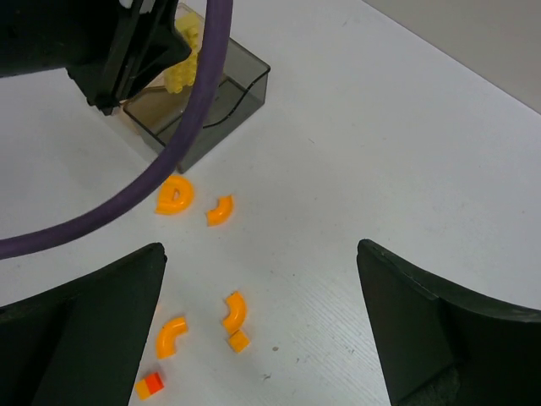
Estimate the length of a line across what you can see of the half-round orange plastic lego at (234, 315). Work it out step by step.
True size ≈ 4.0 cm
Opposite edges: (232, 333), (238, 293)
Size in pixels = √((238 − 232)² + (333 − 293)²) = 40 px
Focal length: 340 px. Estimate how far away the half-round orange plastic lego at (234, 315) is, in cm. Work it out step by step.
Depth = focal length × true size / size in pixels = 340 × 4.0 / 40 = 34.0 cm
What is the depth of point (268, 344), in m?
0.34
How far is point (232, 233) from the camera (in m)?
0.38
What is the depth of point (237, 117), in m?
0.42
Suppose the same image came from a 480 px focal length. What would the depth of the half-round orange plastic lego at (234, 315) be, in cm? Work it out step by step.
Depth = focal length × true size / size in pixels = 480 × 4.0 / 40 = 48.0 cm
